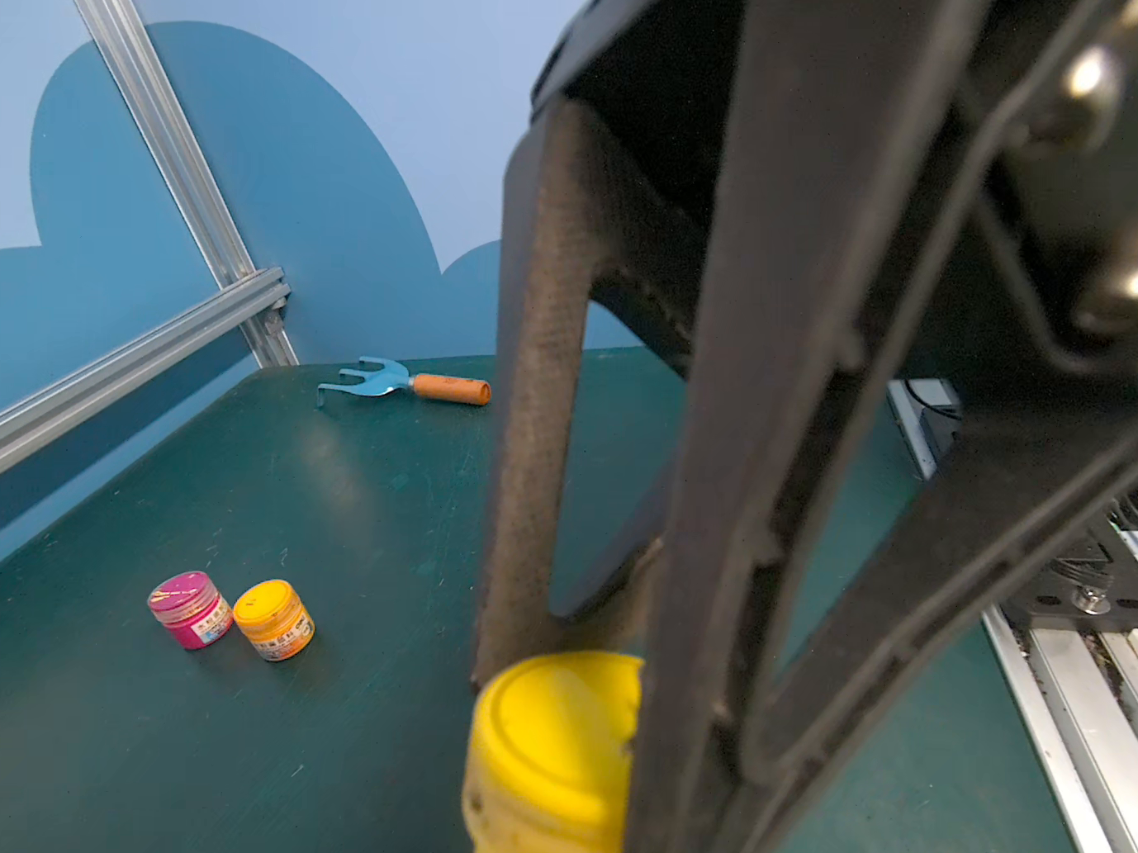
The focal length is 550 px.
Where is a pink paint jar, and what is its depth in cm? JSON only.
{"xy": [187, 601], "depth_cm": 32.6}
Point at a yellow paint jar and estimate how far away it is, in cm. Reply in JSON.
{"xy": [545, 794], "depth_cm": 6.3}
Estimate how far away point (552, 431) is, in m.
0.085
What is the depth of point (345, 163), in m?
0.556
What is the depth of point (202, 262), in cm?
60.4
